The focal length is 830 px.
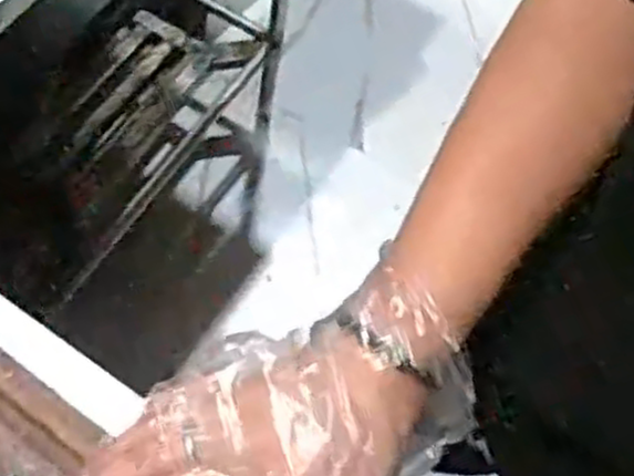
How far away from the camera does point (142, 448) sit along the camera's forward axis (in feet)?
1.243

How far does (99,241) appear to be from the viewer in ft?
4.293

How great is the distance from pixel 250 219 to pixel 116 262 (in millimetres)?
242

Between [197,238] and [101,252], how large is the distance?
0.168 metres

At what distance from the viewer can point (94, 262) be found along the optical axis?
130.1 cm

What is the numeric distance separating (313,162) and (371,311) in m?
1.021

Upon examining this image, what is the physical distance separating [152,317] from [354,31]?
2.462 ft

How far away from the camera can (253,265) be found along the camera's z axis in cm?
141.4

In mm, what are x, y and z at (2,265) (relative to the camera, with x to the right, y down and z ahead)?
(-472, 42, 1214)

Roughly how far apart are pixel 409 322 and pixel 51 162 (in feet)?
3.169

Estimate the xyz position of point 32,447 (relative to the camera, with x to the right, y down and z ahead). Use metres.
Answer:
(-0.136, 0.100, 0.395)

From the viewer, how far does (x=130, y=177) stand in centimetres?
131.3

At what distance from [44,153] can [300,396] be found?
3.116 feet

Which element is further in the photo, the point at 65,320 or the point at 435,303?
the point at 65,320

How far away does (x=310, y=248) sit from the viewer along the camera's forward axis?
138.6 centimetres

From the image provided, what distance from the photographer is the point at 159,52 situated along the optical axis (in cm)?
127.0

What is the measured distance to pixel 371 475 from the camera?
378mm

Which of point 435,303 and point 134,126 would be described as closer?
point 435,303

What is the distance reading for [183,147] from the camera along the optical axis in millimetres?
1329

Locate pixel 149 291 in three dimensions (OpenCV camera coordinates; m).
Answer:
(-0.276, 0.089, 1.364)
